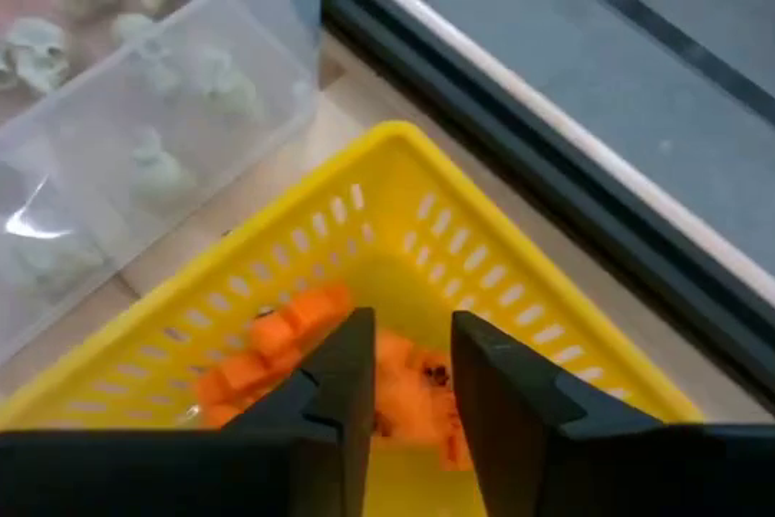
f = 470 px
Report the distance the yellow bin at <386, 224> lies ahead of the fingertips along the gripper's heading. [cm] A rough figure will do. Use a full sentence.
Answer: The along-axis distance from the fingertips to the yellow bin at <386, 224> works out to 6 centimeters.
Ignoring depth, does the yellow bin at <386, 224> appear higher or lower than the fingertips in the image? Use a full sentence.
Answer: The yellow bin at <386, 224> is higher in the image.
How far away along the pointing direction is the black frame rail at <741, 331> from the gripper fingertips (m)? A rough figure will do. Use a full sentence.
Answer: For the fingertips to be even with the black frame rail at <741, 331>, the arm must advance 0.04 meters.
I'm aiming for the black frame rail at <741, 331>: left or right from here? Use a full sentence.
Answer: To line up with the black frame rail at <741, 331>, the gripper must shift right.
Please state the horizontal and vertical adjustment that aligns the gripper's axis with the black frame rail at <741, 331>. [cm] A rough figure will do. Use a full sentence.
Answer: To center the black frame rail at <741, 331> on the tool axis, the gripper moves 11 centimeters to the right and 2 centimeters down.
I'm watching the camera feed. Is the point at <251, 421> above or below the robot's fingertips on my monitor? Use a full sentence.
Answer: The point at <251, 421> appears below the robot's fingertips in the frame.
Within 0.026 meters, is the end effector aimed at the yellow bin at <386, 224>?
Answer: Yep
